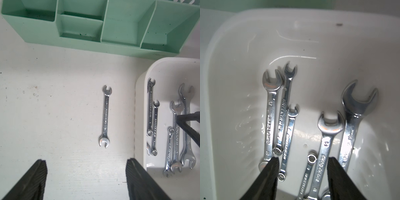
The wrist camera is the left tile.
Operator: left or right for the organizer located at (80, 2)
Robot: Should be left.
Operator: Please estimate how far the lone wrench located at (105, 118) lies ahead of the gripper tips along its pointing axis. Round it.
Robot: I'd say 0.16 metres.
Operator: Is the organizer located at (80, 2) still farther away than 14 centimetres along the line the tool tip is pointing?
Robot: yes
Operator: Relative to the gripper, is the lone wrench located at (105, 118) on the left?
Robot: no
